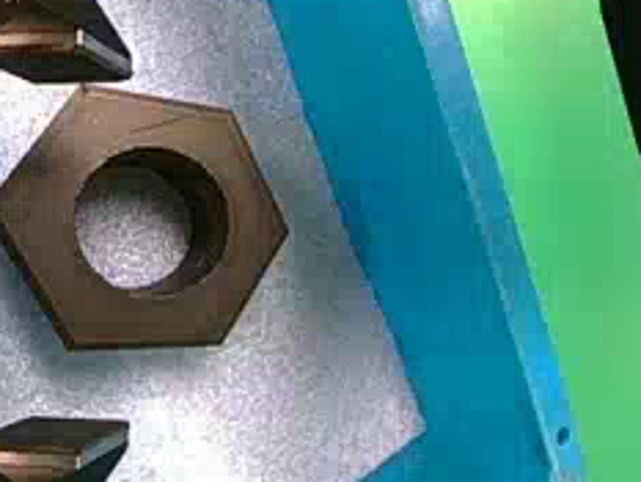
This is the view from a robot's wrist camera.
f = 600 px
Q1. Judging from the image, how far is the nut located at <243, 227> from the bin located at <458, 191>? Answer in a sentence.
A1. The nut located at <243, 227> and the bin located at <458, 191> are 8.3 centimetres apart.

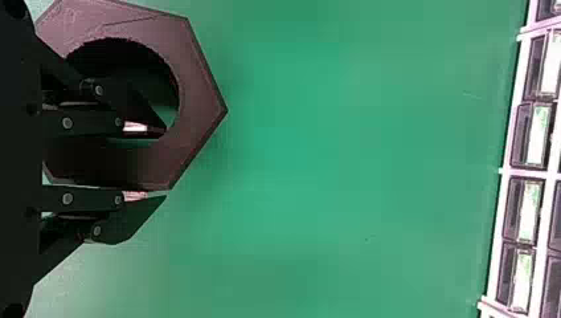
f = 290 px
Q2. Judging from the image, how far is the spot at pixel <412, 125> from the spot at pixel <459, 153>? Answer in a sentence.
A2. The spot at pixel <412, 125> and the spot at pixel <459, 153> are 7.3 centimetres apart.

